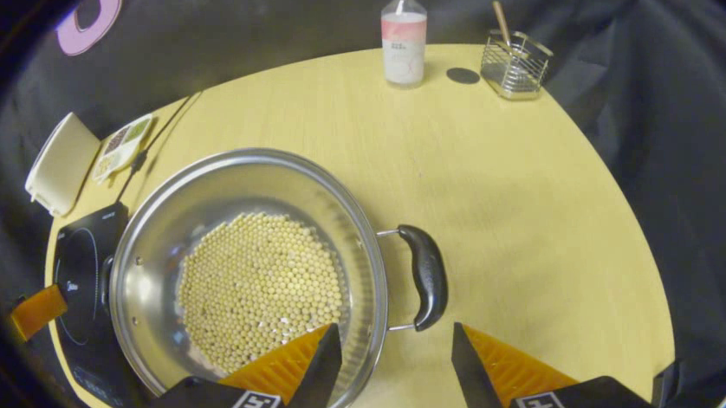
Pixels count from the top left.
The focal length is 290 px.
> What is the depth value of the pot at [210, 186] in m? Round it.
0.26 m from the camera.
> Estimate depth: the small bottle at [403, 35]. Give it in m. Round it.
The small bottle at [403, 35] sits about 0.30 m away.
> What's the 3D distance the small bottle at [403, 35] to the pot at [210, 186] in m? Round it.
approx 0.31 m
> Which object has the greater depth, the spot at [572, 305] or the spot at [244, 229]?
Farther: the spot at [244, 229]
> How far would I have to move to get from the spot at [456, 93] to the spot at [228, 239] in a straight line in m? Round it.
The distance is about 0.40 m.
